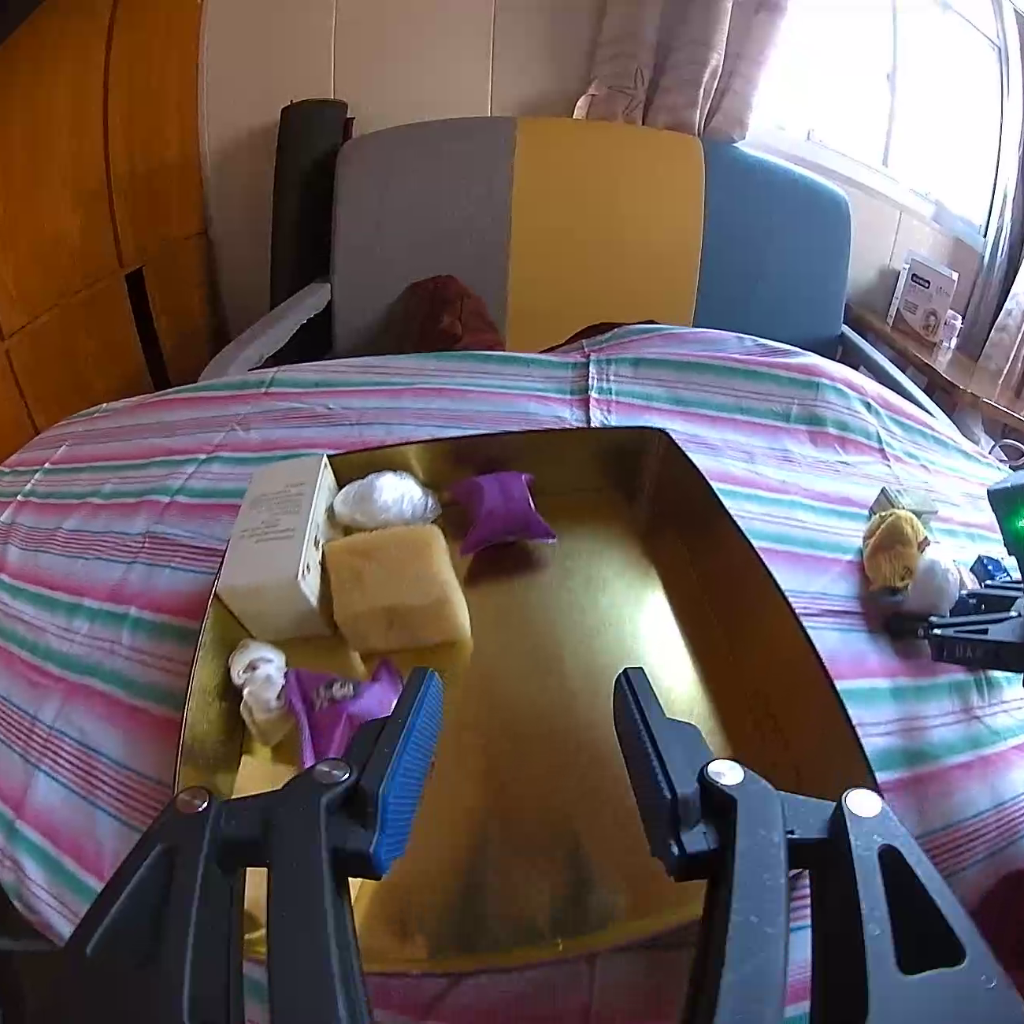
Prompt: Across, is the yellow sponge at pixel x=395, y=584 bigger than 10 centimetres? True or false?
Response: False.

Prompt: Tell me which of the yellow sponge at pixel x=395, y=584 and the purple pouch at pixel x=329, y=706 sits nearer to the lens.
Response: The purple pouch.

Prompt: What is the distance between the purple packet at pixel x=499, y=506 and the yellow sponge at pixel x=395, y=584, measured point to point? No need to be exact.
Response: 8 centimetres.

